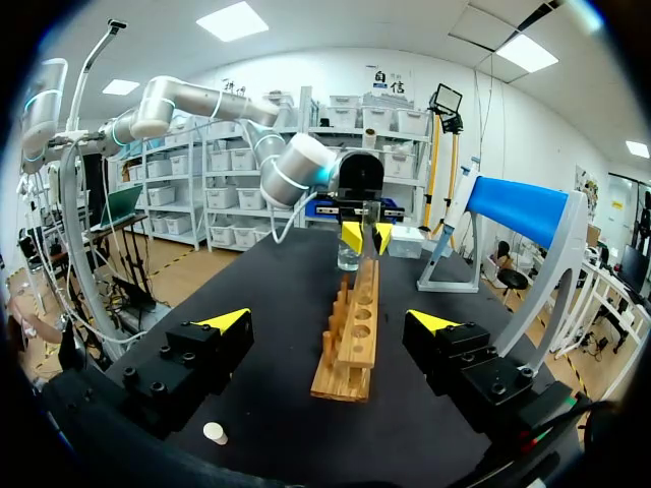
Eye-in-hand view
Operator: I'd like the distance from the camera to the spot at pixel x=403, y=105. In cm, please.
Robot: The camera is 200.1 cm from the spot at pixel x=403, y=105.
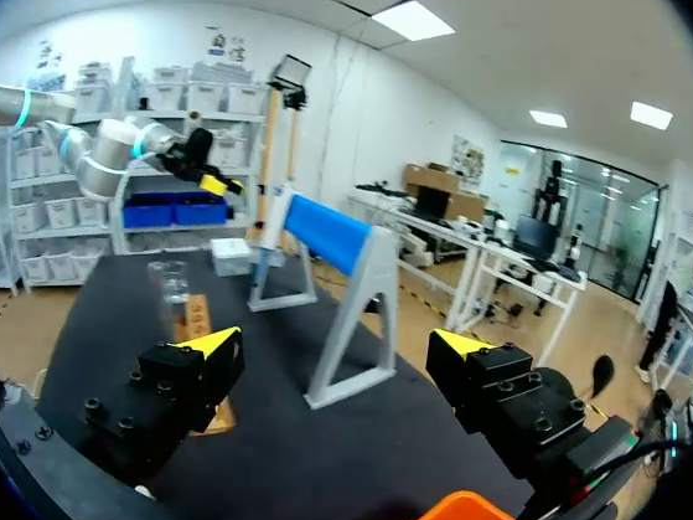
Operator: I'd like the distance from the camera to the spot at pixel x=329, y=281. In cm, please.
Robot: The camera is 248.5 cm from the spot at pixel x=329, y=281.
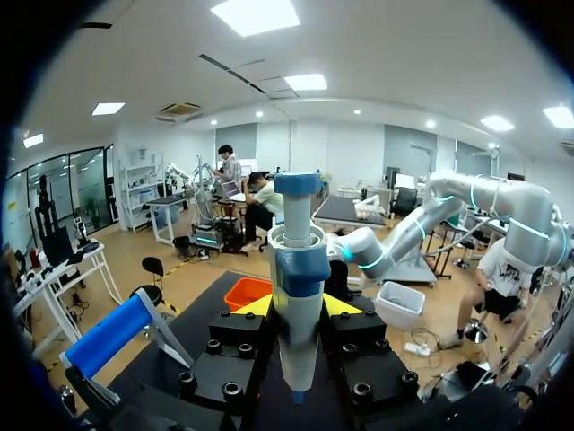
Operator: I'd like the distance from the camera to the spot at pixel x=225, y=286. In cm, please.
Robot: The camera is 76.0 cm from the spot at pixel x=225, y=286.
